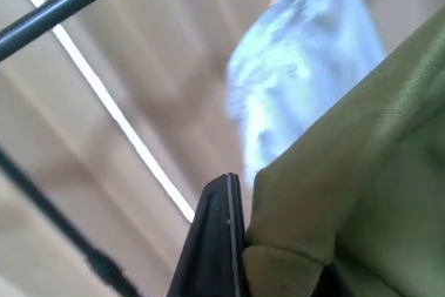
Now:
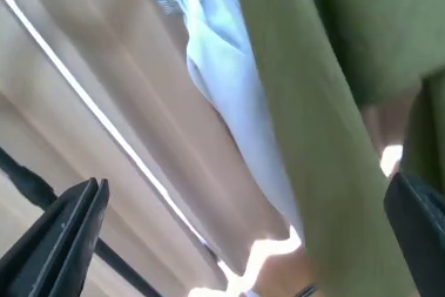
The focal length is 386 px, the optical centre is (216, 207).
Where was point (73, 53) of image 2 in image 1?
[149, 131]
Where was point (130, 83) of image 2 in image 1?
[198, 157]
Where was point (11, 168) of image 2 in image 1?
[86, 250]
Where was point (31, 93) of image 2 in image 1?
[107, 164]
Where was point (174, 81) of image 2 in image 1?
[239, 155]
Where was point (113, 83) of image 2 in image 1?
[182, 157]
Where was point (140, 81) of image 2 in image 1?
[207, 154]
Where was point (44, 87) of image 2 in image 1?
[119, 159]
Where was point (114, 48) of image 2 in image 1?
[186, 126]
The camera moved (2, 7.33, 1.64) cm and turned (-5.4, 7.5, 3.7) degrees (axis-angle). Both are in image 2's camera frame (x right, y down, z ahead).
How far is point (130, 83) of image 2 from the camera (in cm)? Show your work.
Same point in image 1: (198, 157)
Lens distortion: small
Without the rotation = (198, 157) rotated by (5.4, -7.5, -3.7) degrees = (141, 121)
Shift in y = 121 - 83 = 38 px
Pixels from centre = 121 - 207 = -86 px
Depth = (focal length * move down - pixels from centre * move ahead) / shift = (386 * 7.33 - (-86) * 1.64) / 38 = (2829.38 - (-141.04)) / 38 = 2970.42 / 38 = 78.2 cm
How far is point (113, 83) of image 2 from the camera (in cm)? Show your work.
Same point in image 1: (182, 157)
Lens distortion: small
Without the rotation = (182, 157) rotated by (5.4, -7.5, -3.7) degrees = (125, 122)
Shift in y = 122 - 83 = 39 px
Pixels from centre = 122 - 207 = -85 px
Depth = (focal length * move down - pixels from centre * move ahead) / shift = (386 * 7.33 - (-85) * 1.64) / 39 = (2829.38 - (-139.4)) / 39 = 2968.78 / 39 = 76.1 cm
